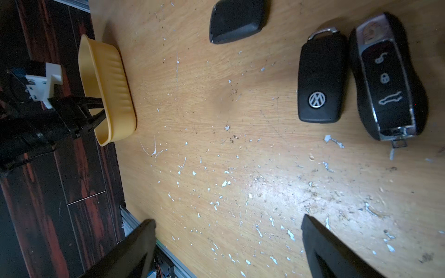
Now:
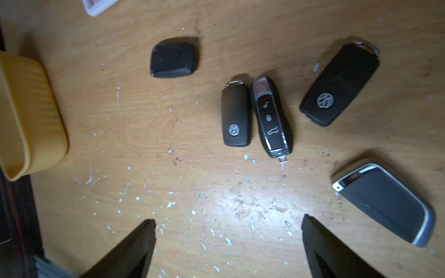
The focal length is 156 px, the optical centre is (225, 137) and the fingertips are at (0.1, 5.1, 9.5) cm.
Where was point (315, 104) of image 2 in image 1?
out of view
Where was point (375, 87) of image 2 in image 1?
out of view
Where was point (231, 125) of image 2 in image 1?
[313, 94]
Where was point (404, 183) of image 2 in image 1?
out of view
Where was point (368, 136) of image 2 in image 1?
out of view
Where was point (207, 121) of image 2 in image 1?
[274, 92]
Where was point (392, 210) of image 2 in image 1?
out of view
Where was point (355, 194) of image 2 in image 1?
out of view
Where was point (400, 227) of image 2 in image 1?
out of view
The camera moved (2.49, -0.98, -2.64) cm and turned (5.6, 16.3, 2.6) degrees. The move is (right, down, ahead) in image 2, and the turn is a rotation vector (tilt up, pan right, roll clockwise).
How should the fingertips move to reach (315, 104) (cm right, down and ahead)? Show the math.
In image 1: out of view, so can't triangulate
Depth ≈ 13.9 cm
Right of the camera ≈ 8.1 cm
Down from the camera ≈ -2.7 cm
Offset = (right, down, depth) − fingertips = (8.1, -2.7, 13.9) − (0.1, 5.1, 9.5) = (8.0, -7.8, 4.4) cm
Between the fingers? no
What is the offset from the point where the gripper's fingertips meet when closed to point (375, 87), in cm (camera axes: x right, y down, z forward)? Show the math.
In image 1: out of view, so can't triangulate
Depth ≈ 13.3 cm
Right of the camera ≈ 12.9 cm
Down from the camera ≈ -4.0 cm
Offset = (right, down, depth) − fingertips = (12.9, -4.0, 13.3) − (0.1, 5.1, 9.5) = (12.8, -9.1, 3.8) cm
Between the fingers? no
